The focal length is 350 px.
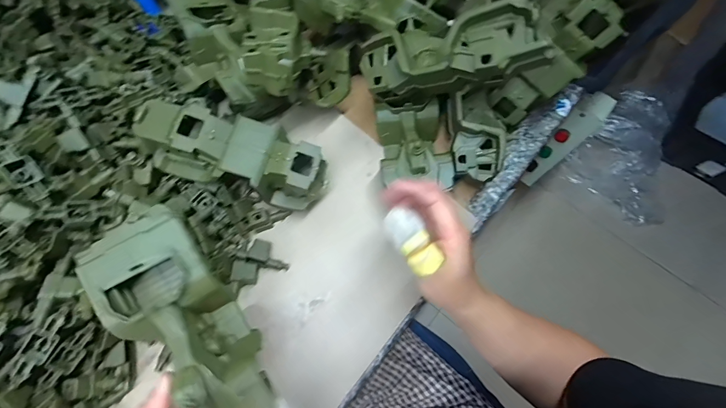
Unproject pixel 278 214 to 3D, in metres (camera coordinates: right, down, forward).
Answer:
(-0.098, 0.012, 0.407)

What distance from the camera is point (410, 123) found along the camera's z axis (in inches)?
16.60

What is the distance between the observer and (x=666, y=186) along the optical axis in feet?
4.35

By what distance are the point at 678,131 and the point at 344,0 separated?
58.96 inches

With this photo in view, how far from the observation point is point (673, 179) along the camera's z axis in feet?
4.46

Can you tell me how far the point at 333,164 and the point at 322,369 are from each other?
0.23 m

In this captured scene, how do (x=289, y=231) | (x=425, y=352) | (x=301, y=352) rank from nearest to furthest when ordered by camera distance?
(x=301, y=352) → (x=289, y=231) → (x=425, y=352)

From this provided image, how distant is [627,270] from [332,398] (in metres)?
1.36

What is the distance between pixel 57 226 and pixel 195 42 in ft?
0.82

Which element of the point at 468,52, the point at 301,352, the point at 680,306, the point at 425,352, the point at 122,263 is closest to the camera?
the point at 122,263

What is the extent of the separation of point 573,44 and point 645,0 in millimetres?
108

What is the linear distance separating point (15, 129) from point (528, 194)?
137.4 cm

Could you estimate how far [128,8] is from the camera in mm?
468

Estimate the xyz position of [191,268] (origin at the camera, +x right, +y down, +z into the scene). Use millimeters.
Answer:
(-117, 44, 240)

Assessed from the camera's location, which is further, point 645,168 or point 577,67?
point 645,168

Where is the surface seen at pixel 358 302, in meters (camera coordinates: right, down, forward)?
(-0.005, 0.110, 0.389)

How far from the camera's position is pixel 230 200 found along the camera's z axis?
0.39m

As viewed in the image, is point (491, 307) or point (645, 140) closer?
point (491, 307)

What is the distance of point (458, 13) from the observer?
0.47 metres

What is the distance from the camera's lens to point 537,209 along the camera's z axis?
4.268 ft

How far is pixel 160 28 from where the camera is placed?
0.48 metres

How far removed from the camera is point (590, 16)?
35.7cm

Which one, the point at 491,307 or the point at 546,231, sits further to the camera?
the point at 546,231
